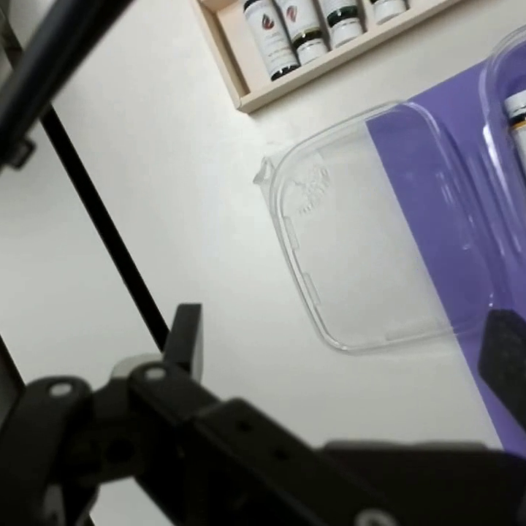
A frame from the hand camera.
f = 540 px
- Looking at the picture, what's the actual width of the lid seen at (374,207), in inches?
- 5.8 in
